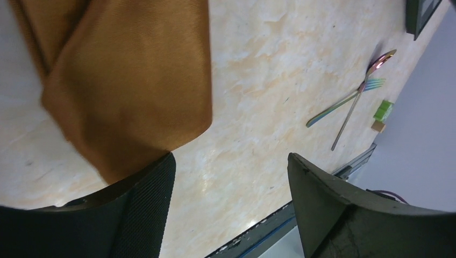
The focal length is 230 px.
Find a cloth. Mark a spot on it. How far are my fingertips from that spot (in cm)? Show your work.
Where the fingertips would meet: pixel (231, 159), depth ≈ 14.9 cm
Cloth: pixel (121, 50), depth ≈ 10.7 cm
Forward = object depth - fingertip depth = 10.7 - 14.9 = -4.2 cm
Right of the fingertips ≈ -5.1 cm
Down from the fingertips ≈ -5.6 cm
Distance = √(forward² + right² + down²) = √((-4.2)² + (-5.1)² + (-5.6)²) = 8.7 cm
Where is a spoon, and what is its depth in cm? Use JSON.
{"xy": [377, 64], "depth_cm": 38.5}
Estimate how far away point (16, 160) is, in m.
0.12
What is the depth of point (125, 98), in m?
0.12
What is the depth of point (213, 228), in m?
0.30
